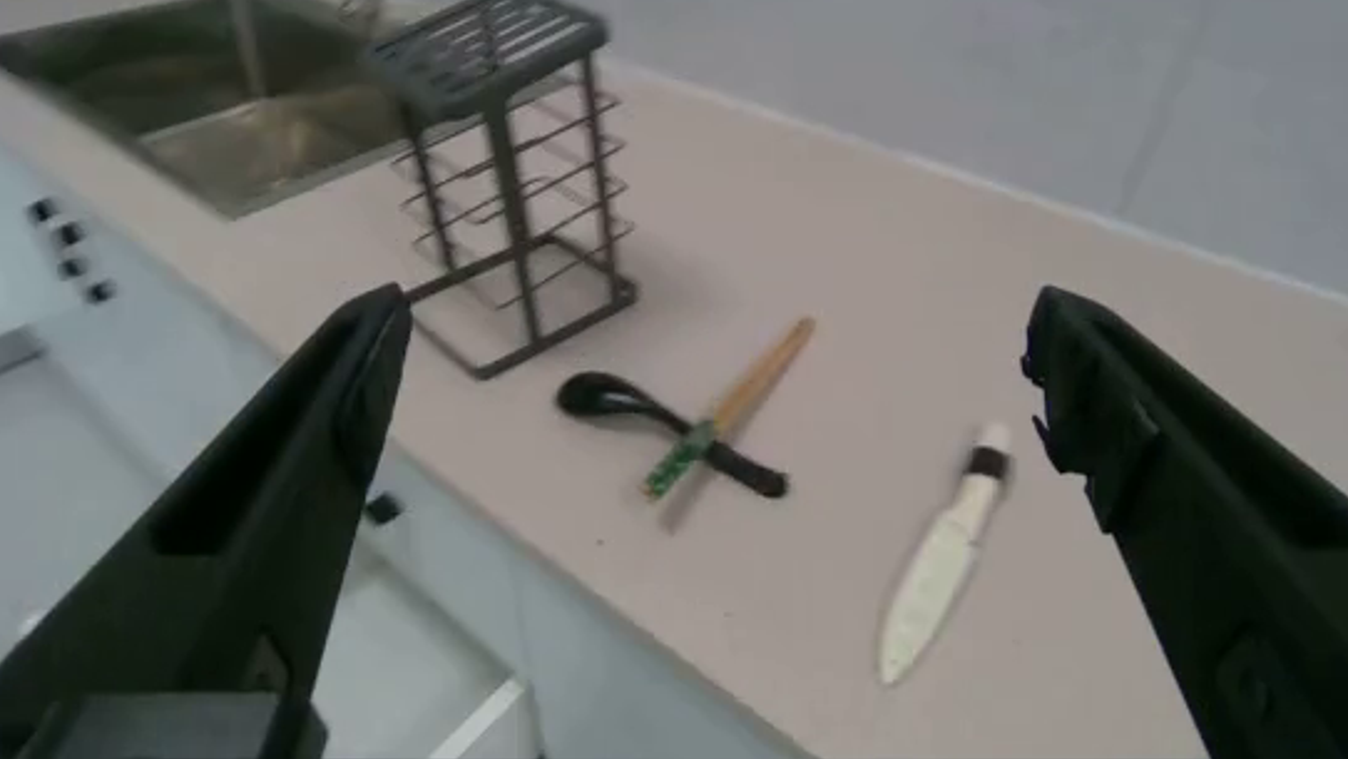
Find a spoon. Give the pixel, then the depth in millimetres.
(603,396), 522mm
